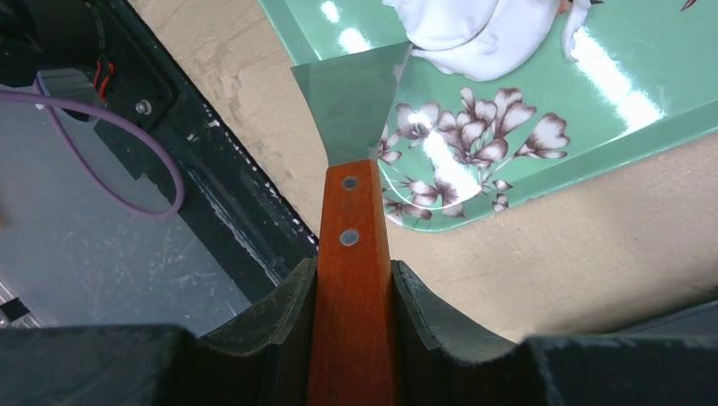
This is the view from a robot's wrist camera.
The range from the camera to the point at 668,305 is 26.8cm.
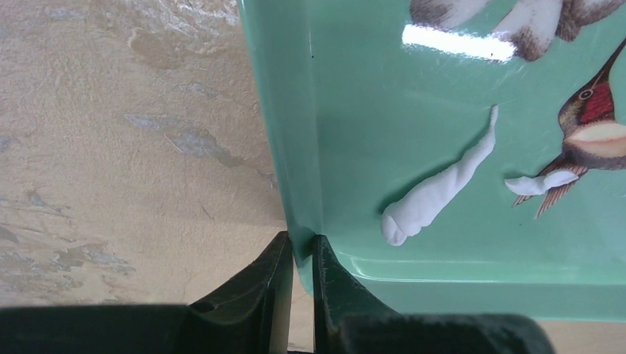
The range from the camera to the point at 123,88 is 10.6cm.
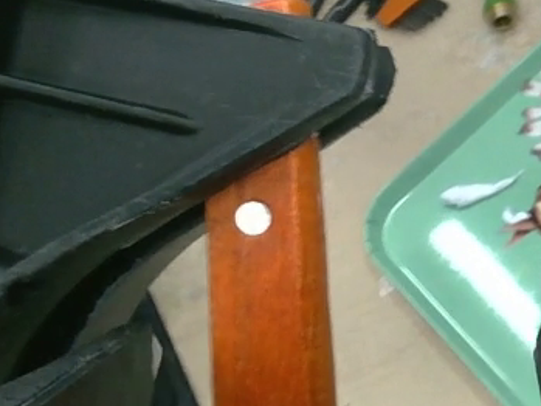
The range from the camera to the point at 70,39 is 14.1cm.
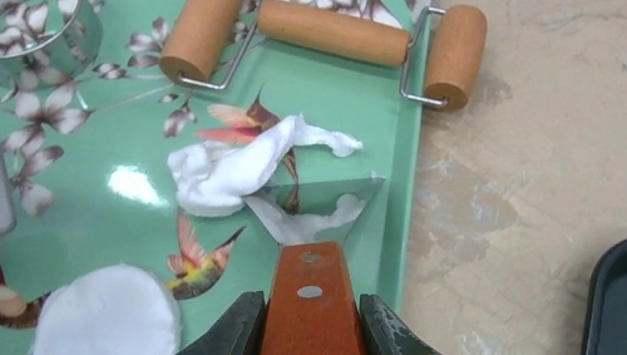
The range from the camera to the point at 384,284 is 28.7cm.
